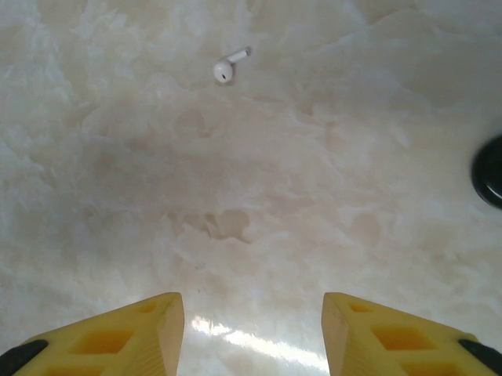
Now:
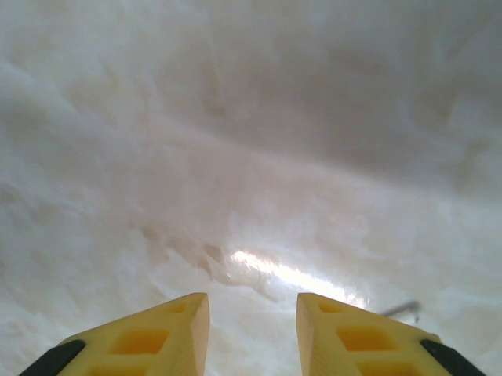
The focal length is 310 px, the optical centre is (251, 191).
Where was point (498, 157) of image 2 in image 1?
[342, 128]
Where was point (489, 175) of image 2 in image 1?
[342, 138]
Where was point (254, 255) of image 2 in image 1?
[234, 214]
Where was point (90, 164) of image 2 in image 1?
[139, 180]
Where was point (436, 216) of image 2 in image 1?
[324, 166]
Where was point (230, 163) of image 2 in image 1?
[215, 161]
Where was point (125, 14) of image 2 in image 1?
[159, 99]
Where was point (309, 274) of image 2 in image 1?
[266, 219]
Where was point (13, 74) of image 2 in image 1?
[102, 139]
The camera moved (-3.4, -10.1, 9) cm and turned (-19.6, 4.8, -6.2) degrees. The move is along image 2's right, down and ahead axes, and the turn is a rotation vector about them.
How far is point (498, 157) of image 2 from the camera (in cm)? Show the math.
Match in image 1: (342, 128)
Lens distortion: small
Without the rotation = (342, 128) rotated by (19.6, -4.8, 6.2) degrees = (338, 18)
Disparity in x = 338 - 498 = -160 px
Pixels from centre = 338 - 251 = 87 px
Depth = (focal length * move right - pixels from centre * move ahead) / disparity = (310 * (-3.4) - 87 * 9) / (-160) = (-1054 - 783) / (-160) = -1837 / (-160) = 11.5 cm
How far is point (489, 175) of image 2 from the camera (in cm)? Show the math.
Match in image 1: (342, 138)
Lens distortion: small
Without the rotation = (342, 138) rotated by (19.6, -4.8, 6.2) degrees = (335, 30)
Disparity in x = 335 - 489 = -154 px
Pixels from centre = 335 - 251 = 84 px
Depth = (focal length * move right - pixels from centre * move ahead) / disparity = (310 * (-3.4) - 84 * 9) / (-154) = (-1054 - 756) / (-154) = -1810 / (-154) = 11.8 cm
